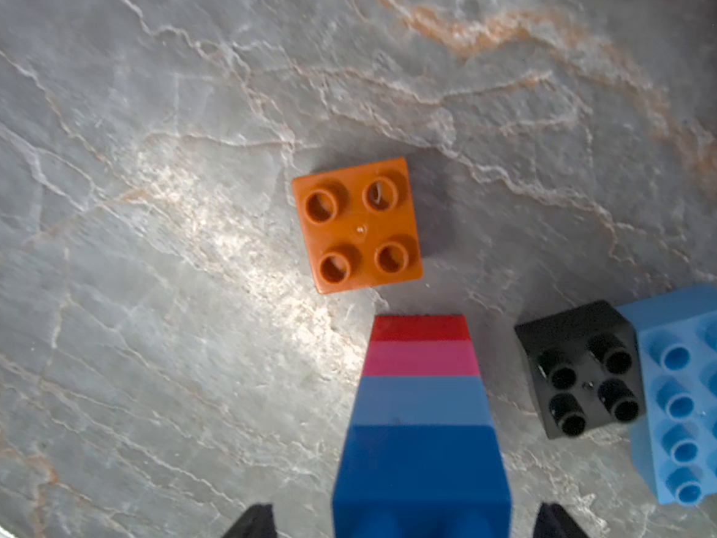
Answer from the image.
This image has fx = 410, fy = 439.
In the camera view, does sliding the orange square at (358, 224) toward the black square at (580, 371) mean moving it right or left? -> right
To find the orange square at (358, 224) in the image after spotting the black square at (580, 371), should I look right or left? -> left
